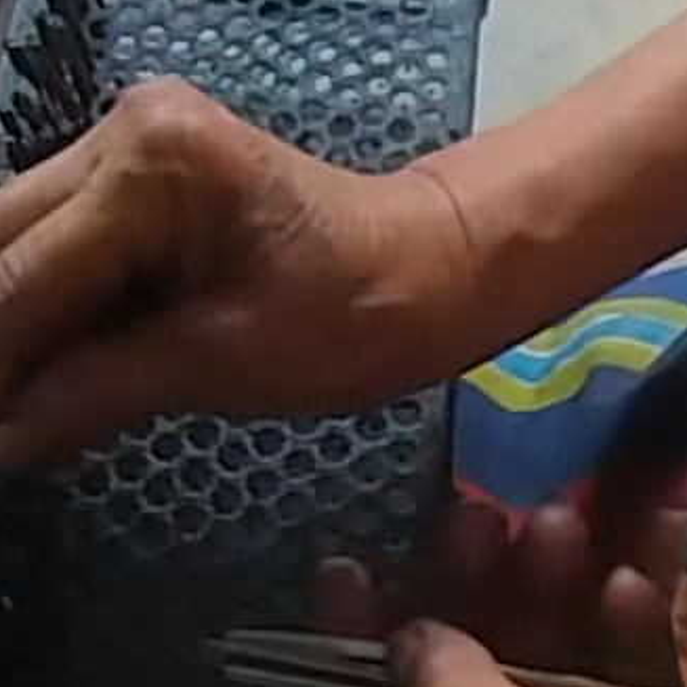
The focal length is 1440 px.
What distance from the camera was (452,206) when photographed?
0.324 meters

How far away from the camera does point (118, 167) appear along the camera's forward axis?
286 millimetres

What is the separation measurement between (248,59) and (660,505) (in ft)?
0.610

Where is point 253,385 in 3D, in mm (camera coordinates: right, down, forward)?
(-19, 9, 302)

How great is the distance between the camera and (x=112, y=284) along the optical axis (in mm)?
290

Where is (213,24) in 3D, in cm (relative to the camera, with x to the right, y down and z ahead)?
(-4.1, -10.1, 44.6)

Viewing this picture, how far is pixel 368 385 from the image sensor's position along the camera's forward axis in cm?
31.2

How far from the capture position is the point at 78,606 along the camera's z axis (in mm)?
371

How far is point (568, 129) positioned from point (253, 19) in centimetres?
14.9

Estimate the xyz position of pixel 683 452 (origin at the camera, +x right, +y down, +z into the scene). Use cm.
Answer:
(10.3, 3.3, 46.1)

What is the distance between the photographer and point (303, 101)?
17.17 inches

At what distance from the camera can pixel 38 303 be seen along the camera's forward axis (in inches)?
11.44

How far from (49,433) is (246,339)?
1.86 inches

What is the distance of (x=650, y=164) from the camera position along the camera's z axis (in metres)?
0.322

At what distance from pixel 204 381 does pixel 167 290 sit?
0.021 meters

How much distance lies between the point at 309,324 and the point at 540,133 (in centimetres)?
7.9

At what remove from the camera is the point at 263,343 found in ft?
0.966

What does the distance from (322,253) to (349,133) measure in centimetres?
14.2
